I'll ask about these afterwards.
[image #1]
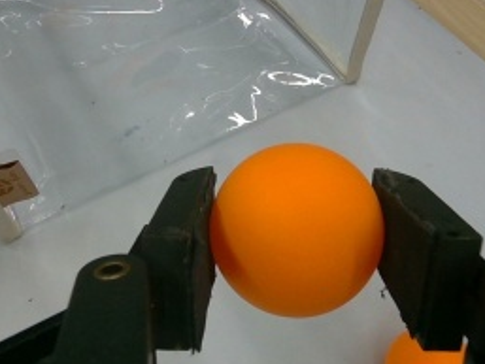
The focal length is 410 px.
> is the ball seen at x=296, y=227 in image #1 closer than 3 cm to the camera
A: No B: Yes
A
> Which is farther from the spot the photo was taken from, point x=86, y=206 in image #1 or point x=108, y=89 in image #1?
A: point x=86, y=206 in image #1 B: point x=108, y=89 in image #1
B
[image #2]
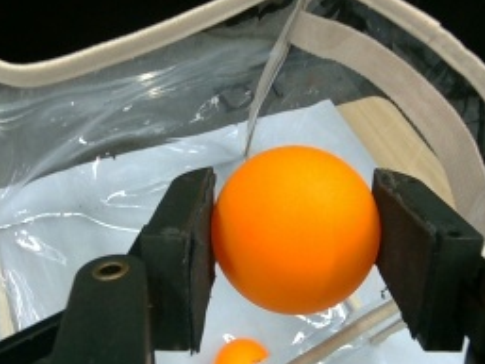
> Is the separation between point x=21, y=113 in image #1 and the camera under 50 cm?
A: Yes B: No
A
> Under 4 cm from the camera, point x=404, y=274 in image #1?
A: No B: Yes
A
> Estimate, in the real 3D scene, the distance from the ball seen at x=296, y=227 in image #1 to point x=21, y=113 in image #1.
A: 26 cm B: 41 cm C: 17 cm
A
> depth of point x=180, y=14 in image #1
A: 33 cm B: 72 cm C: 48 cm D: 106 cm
A
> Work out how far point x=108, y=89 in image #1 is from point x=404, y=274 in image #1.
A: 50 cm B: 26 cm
B
